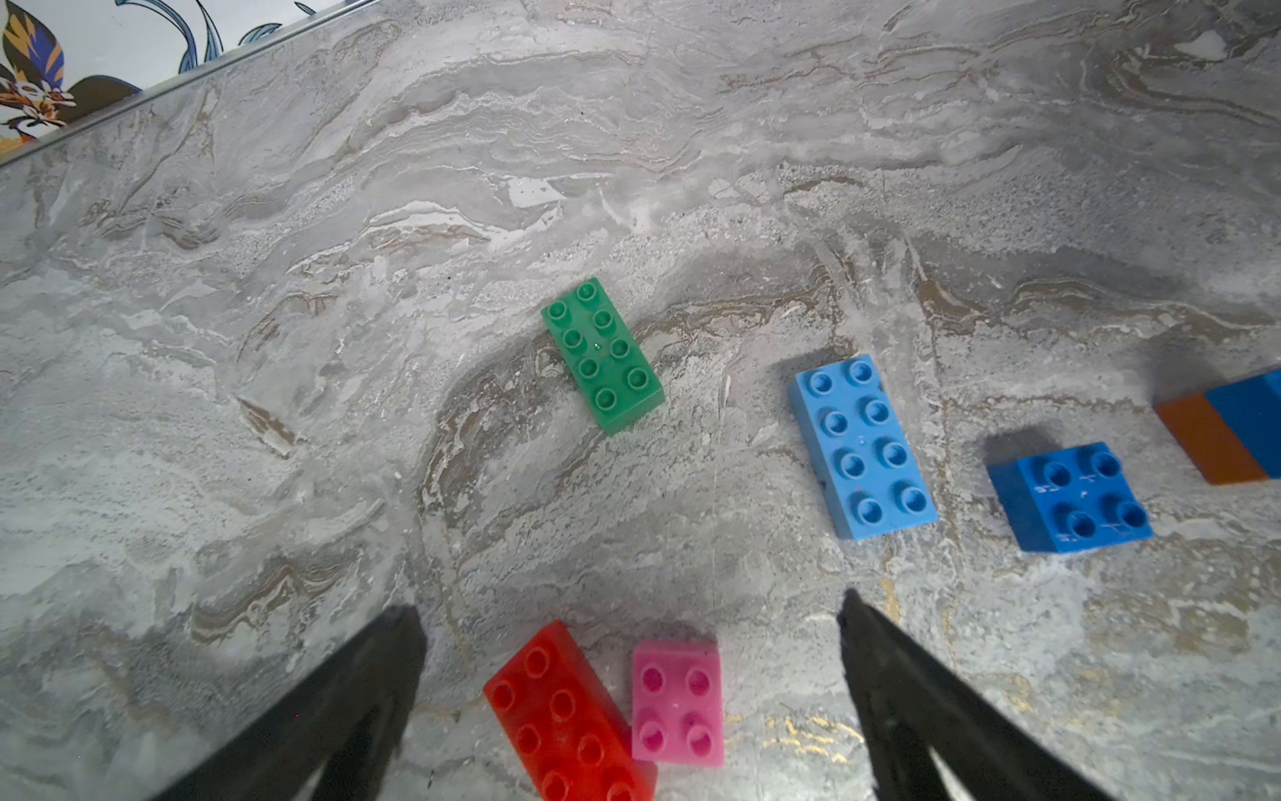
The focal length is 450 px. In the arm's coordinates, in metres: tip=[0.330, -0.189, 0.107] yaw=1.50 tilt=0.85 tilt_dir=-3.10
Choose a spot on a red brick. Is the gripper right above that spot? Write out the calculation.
Red brick: pixel (566, 715)
Going straight down, the gripper lands at: (663, 599)
Offset right in the image: about -0.035 m
Offset up in the image: about -0.034 m
Image right, in the arm's axes = (cos(yaw), sin(yaw)) = (cos(1.50), sin(1.50)) = (0.071, 0.997)
Image up, in the arm's axes = (-sin(yaw), cos(yaw)) = (-0.997, 0.071)
Move = offset right * image right + offset up * image up = -0.035 * (0.071, 0.997) + (-0.034) * (-0.997, 0.071) = (0.031, -0.037) m
Goal = tip + move = (0.330, -0.189) + (0.031, -0.037) = (0.361, -0.226) m
Distance to move = sqrt(0.031^2 + (-0.037)^2) = 0.048 m
Lined up (within 0.02 m)? 0.048 >= 0.02, so no
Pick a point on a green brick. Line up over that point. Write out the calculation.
Green brick: pixel (601, 355)
Going straight down, the gripper lands at: (663, 599)
Offset right in the image: about -0.024 m
Offset up in the image: about 0.097 m
Image right, in the arm's axes = (cos(yaw), sin(yaw)) = (cos(1.50), sin(1.50)) = (0.071, 0.997)
Image up, in the arm's axes = (-sin(yaw), cos(yaw)) = (-0.997, 0.071)
Move = offset right * image right + offset up * image up = -0.024 * (0.071, 0.997) + 0.097 * (-0.997, 0.071) = (-0.098, -0.017) m
Goal = tip + move = (0.330, -0.189) + (-0.098, -0.017) = (0.232, -0.206) m
Distance to move = sqrt((-0.098)^2 + (-0.017)^2) = 0.099 m
Lined up before moving (within 0.02 m)? 0.099 >= 0.02, so no
